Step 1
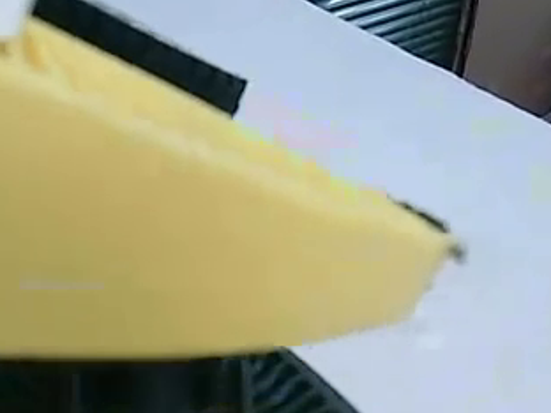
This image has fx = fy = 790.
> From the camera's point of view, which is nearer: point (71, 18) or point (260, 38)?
Looks like point (71, 18).
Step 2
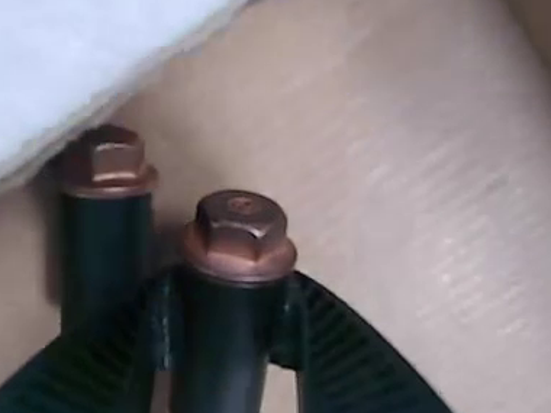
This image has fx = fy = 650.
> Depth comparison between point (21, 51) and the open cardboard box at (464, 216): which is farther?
Farther: the open cardboard box at (464, 216)
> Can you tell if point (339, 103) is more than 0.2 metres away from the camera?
no
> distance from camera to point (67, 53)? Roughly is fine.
0.12 metres.
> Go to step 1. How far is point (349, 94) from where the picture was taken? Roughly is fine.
Roughly 0.50 metres.
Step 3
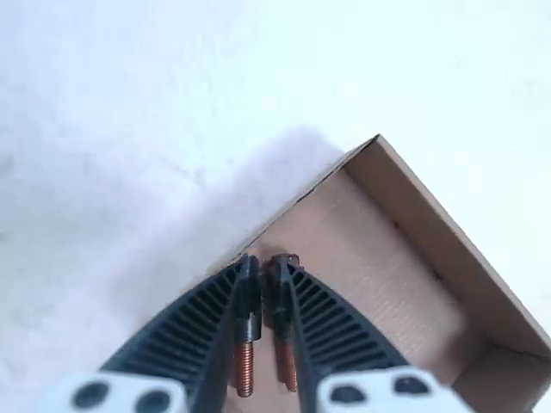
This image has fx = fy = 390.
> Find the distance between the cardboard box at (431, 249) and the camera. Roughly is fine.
0.22 metres or so.
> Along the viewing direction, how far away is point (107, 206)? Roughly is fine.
It's about 0.21 metres away.
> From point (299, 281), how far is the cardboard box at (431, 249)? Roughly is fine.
0.13 metres or so.
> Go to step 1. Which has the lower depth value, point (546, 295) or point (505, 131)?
It looks like point (546, 295) is nearer.
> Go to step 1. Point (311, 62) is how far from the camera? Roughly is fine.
That's 0.53 metres.
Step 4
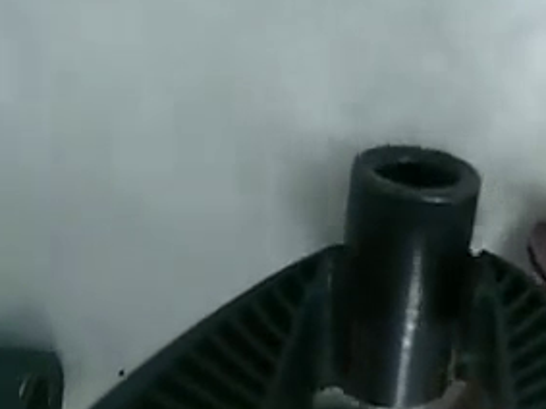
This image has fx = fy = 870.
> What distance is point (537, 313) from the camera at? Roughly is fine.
The camera is 0.11 metres from point (537, 313).
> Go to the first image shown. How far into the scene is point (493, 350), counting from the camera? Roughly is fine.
Maybe 0.34 metres.
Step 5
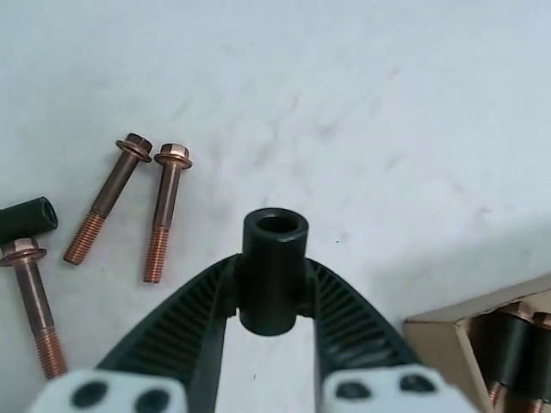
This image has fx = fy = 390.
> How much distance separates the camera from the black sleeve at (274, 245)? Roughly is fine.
0.11 metres.
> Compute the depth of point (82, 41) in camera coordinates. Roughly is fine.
0.23 metres or so.
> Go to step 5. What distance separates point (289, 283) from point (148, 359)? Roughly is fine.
Approximately 0.05 metres.
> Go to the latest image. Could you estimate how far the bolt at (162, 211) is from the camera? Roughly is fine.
Its depth is about 0.20 metres.
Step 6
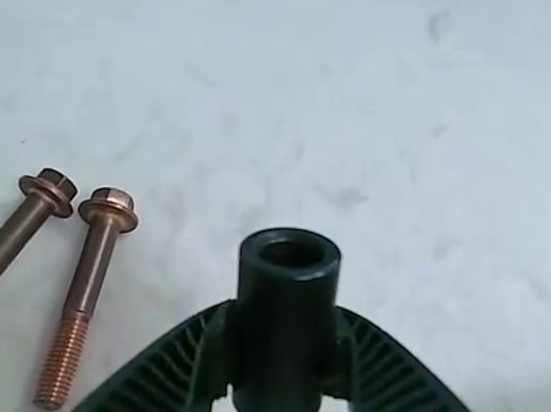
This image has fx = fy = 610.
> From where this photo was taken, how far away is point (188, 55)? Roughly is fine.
0.27 metres from the camera.
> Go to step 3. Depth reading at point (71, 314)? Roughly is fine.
Around 0.20 metres.
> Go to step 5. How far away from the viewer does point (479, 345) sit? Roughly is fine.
I'd estimate 0.21 metres.
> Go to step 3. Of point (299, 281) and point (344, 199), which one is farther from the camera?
Point (344, 199).
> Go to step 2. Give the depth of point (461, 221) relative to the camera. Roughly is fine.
0.14 metres or so.
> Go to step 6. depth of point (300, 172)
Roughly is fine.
I'd estimate 0.25 metres.
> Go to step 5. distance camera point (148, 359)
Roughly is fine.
Somewhere near 0.08 metres.
